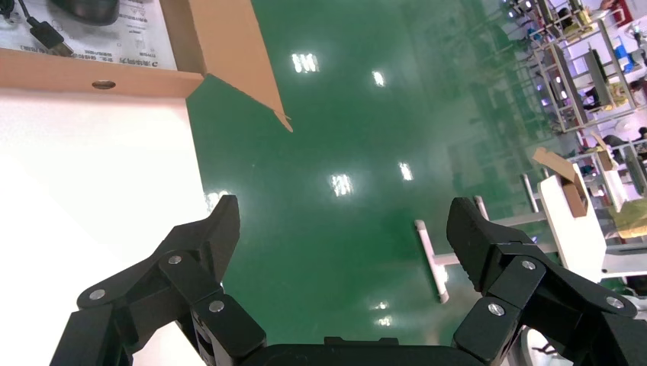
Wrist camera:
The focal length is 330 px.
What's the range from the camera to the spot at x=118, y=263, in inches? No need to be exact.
12 in
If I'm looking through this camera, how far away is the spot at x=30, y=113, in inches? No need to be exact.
11 in
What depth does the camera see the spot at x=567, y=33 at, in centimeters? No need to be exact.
474 cm
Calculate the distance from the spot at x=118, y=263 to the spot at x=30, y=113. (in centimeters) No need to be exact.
15 cm
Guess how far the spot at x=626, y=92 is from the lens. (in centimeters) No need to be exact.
433 cm
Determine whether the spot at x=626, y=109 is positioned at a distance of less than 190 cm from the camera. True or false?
False
